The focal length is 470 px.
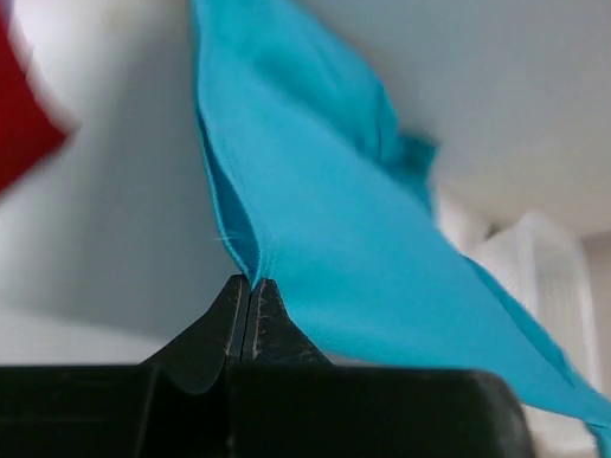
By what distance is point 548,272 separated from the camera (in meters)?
0.897

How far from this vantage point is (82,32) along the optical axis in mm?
378

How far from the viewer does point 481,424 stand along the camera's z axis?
0.033 meters

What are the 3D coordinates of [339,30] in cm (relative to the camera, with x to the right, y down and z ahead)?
(3.5, -21.2, 50.1)

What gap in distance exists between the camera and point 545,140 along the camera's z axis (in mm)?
645

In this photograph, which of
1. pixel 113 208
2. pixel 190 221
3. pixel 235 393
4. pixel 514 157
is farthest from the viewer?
pixel 514 157

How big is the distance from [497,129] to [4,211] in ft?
1.899

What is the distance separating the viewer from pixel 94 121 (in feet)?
1.215

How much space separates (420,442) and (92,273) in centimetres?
35.9

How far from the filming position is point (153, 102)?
0.414 meters

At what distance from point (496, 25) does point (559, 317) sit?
0.586 metres

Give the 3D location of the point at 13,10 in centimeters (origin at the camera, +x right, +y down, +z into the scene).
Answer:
(-22.4, -16.9, 34.1)

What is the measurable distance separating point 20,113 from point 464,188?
649 mm

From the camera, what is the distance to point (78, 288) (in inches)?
13.28

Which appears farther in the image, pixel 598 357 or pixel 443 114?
pixel 598 357

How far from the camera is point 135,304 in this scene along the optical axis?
1.202ft

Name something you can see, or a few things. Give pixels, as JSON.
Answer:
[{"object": "teal cloth", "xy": [351, 245]}]

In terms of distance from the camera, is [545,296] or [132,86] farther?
[545,296]
